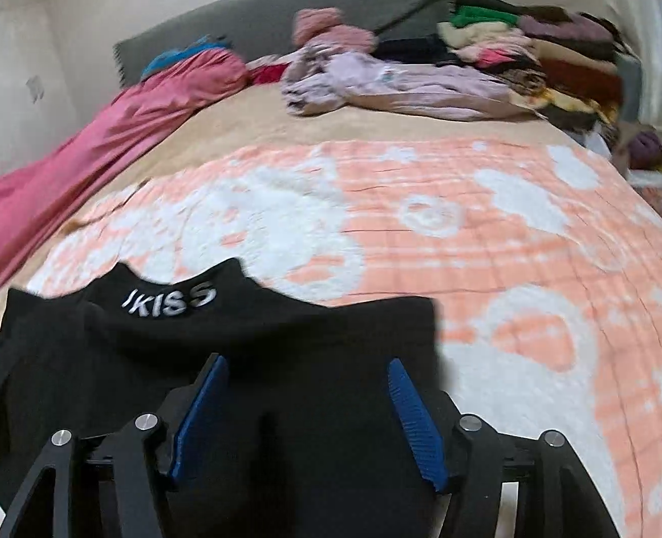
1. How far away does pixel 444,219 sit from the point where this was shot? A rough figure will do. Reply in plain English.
The picture puts pixel 444,219 at a depth of 28 cm.
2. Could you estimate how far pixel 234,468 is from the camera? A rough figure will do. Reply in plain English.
In this image, the depth of pixel 234,468 is roughly 12 cm.
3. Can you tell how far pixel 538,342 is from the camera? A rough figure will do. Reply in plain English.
The distance between the lens and pixel 538,342 is 17 cm.
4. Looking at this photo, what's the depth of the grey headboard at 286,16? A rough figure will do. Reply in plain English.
From where the picture was taken, the grey headboard at 286,16 is about 131 cm away.
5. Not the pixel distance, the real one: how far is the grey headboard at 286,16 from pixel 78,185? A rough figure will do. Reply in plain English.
The 3D distance between the grey headboard at 286,16 and pixel 78,185 comes to 150 cm.
